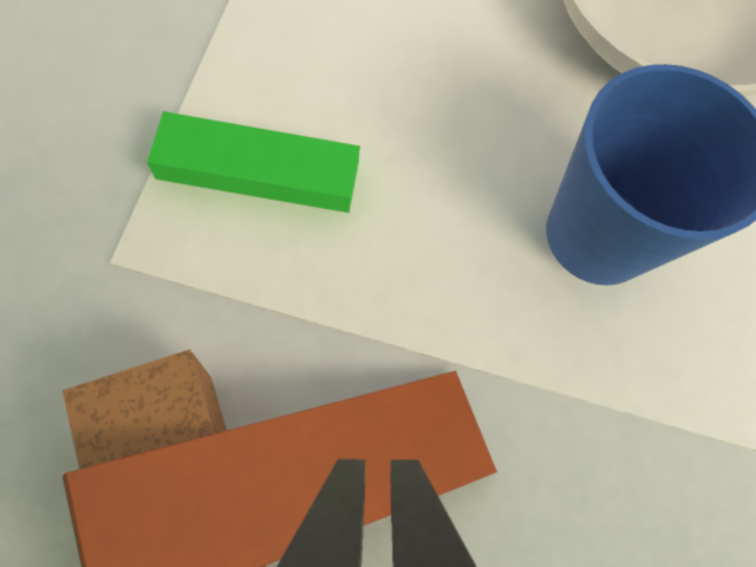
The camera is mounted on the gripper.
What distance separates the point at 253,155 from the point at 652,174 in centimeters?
19.2
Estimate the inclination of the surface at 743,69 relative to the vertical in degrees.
57
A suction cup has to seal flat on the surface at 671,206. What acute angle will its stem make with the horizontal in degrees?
8
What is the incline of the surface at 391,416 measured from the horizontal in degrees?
27
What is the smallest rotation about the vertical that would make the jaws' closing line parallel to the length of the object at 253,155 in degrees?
8
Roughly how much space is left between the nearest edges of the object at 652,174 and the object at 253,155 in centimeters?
9.6
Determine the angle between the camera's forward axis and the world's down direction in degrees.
20
